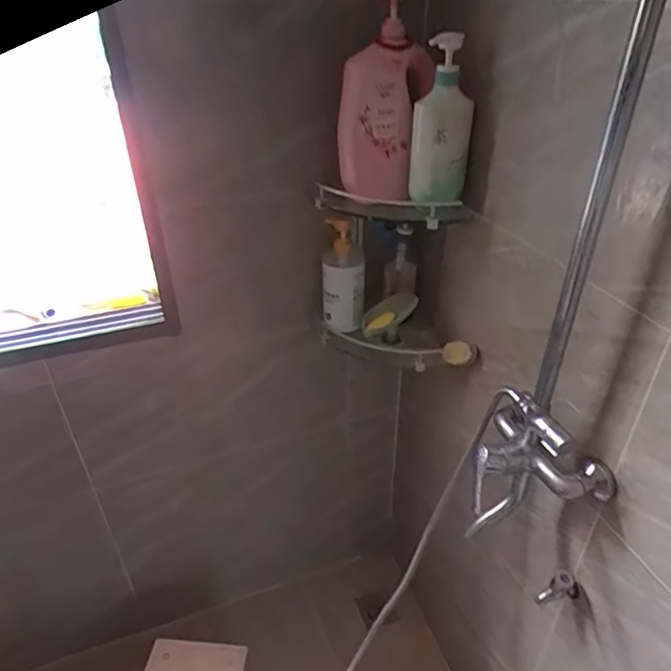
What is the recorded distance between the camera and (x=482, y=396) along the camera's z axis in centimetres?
96.1

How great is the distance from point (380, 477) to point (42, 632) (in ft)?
2.860

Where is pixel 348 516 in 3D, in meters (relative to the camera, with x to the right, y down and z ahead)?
(0.035, 0.489, 1.430)

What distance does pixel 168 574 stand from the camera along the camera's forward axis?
1.298 metres

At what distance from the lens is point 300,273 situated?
139.6 cm

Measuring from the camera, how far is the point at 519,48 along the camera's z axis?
0.716 meters

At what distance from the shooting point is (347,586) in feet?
4.769

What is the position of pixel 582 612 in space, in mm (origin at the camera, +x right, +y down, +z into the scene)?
(369, 413, 792)

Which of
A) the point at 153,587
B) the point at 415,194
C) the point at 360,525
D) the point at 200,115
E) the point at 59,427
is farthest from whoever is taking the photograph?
the point at 360,525

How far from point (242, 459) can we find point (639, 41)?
1017 mm

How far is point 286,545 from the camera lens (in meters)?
1.401

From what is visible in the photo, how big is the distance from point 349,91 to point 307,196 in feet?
1.104

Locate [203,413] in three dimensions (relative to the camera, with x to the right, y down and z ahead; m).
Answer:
(-0.270, 0.159, 1.092)

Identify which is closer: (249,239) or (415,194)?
(415,194)

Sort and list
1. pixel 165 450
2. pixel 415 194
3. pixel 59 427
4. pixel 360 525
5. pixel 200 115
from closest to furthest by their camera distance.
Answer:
pixel 200 115 < pixel 415 194 < pixel 59 427 < pixel 165 450 < pixel 360 525

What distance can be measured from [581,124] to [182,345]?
2.405 ft

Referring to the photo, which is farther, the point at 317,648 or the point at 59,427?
the point at 317,648

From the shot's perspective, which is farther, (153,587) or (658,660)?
(153,587)

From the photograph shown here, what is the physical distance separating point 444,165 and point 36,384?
0.772 meters

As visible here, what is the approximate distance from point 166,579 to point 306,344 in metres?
0.719

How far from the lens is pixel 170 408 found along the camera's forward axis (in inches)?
41.66

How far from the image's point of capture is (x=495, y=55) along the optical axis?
740 millimetres

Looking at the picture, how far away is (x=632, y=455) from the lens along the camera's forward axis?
2.153 ft
